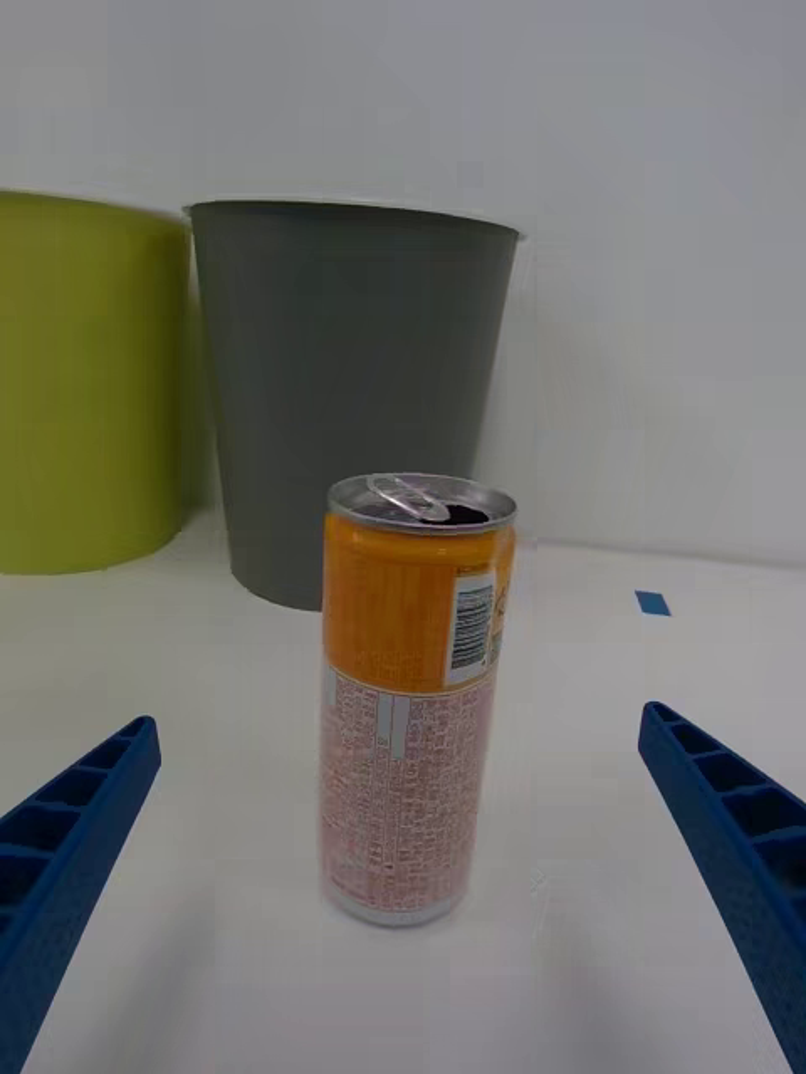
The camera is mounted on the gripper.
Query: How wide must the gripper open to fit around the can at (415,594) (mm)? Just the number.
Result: 47
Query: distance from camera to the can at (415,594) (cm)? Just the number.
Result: 16.1
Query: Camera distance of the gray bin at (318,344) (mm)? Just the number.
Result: 343
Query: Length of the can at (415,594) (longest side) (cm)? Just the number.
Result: 13.7
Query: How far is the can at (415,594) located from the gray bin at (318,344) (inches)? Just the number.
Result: 8.7
